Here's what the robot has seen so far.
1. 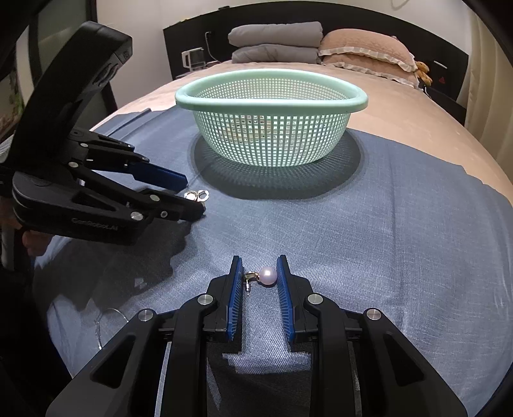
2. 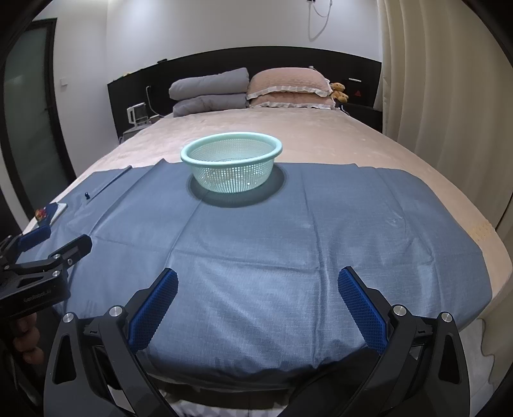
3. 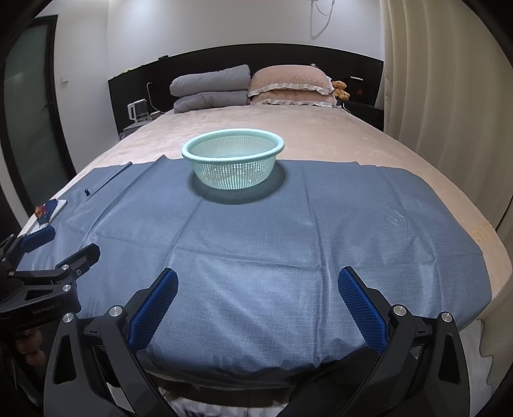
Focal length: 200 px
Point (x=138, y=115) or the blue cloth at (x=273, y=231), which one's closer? the blue cloth at (x=273, y=231)
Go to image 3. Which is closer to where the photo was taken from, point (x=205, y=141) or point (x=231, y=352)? point (x=231, y=352)
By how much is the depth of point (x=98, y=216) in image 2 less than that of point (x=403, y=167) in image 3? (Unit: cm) 12.0 cm
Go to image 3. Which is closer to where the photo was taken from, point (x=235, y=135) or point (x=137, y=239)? point (x=137, y=239)
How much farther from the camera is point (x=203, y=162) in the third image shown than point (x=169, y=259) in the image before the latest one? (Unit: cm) 5.7 cm
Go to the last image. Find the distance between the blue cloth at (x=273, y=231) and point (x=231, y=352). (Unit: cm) about 17.5 cm
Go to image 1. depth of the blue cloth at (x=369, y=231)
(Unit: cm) about 13.7 cm
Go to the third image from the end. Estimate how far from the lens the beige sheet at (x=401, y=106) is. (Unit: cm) about 37.2 cm
